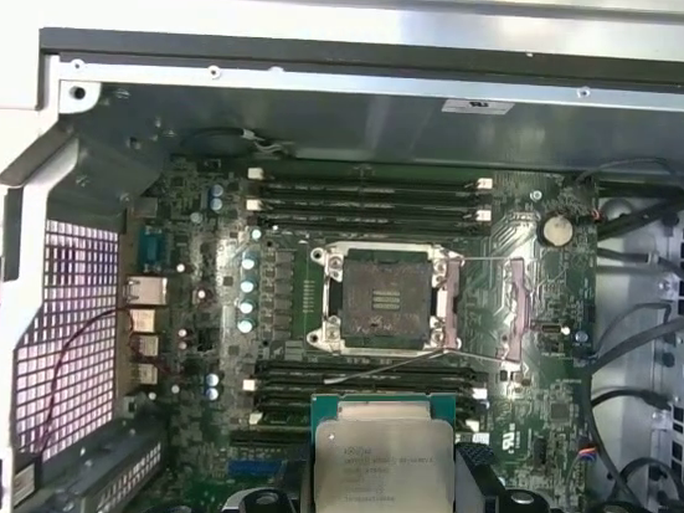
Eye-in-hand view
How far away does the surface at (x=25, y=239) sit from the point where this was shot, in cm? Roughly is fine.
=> About 20 centimetres.
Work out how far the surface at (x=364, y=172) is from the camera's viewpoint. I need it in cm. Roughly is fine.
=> About 33 centimetres.
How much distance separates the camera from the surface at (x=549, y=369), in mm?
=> About 330 millimetres.
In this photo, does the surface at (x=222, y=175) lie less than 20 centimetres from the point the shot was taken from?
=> No.
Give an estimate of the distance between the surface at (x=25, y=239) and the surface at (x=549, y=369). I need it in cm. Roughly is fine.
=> About 31 centimetres.
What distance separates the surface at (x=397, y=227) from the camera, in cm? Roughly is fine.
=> About 33 centimetres.
